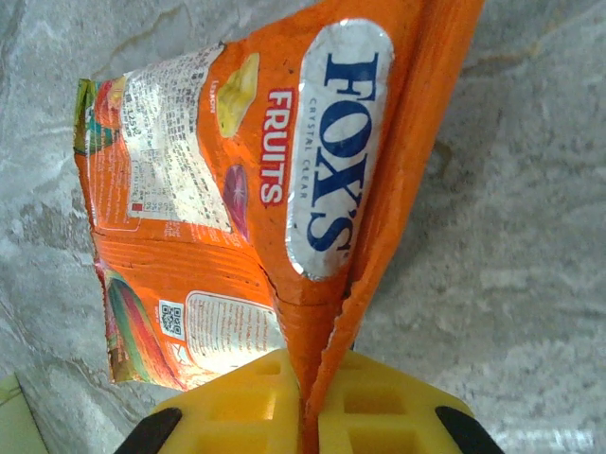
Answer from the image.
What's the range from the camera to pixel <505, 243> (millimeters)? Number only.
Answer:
91
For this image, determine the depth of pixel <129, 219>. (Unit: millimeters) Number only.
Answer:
117
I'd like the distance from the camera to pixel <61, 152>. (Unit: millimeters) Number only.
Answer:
195
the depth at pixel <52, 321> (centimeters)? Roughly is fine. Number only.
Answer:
25
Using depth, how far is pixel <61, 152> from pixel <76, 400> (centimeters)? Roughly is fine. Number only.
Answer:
17
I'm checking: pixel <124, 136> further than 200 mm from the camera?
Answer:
No.
